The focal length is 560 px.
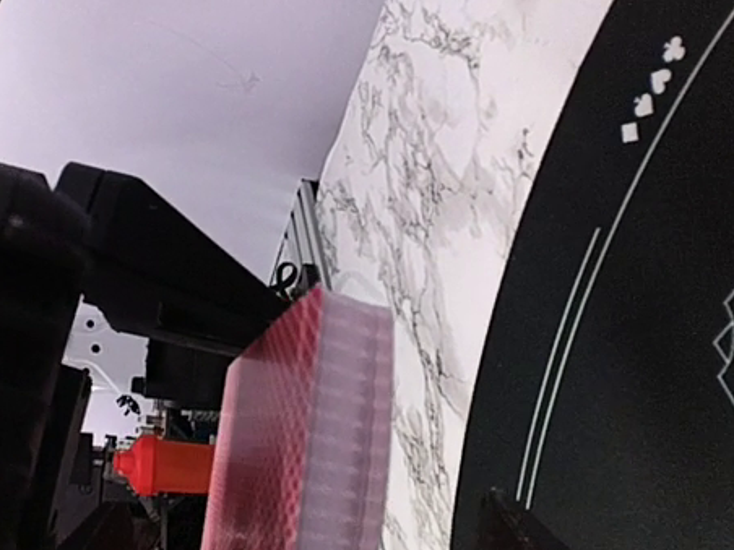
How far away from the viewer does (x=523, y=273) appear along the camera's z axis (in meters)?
0.225

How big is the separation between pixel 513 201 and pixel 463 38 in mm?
114

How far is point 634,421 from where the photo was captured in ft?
0.523

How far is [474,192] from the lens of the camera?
0.271 m

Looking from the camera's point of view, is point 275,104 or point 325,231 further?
point 275,104

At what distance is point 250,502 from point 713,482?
121mm

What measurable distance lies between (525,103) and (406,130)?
0.423 feet

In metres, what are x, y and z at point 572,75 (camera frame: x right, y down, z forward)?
(0.085, -0.079, 0.207)

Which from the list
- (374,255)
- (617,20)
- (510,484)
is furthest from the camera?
(374,255)

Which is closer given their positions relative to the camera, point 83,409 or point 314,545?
point 314,545

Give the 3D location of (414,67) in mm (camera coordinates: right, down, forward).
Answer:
(34, -137, 355)

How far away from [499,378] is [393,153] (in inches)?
7.62

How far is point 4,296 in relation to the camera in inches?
1.16

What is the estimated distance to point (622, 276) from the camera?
17.3 cm

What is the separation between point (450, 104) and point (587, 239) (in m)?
0.142

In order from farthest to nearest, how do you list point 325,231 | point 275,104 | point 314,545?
1. point 275,104
2. point 325,231
3. point 314,545

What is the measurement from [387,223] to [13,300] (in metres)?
0.344

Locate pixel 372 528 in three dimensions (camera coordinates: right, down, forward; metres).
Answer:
(0.002, 0.041, 0.084)

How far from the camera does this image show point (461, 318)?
270mm

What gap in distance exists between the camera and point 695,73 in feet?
0.479

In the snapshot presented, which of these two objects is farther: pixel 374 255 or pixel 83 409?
pixel 374 255

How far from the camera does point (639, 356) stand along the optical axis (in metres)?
0.162

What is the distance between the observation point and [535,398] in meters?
0.207
